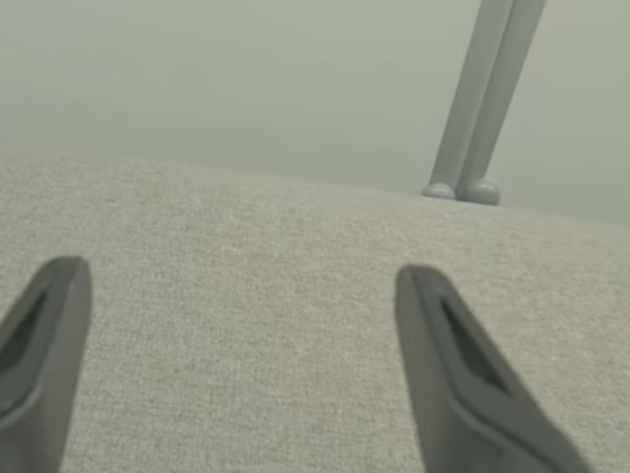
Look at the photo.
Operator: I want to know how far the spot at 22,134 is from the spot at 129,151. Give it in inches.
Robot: 4.2in
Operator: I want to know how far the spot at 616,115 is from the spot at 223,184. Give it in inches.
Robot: 20.3in
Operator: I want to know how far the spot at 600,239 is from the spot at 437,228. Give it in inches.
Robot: 4.3in
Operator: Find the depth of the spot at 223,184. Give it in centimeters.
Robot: 44.8cm
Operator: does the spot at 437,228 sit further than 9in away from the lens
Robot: yes
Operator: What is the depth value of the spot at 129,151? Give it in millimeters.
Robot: 748mm
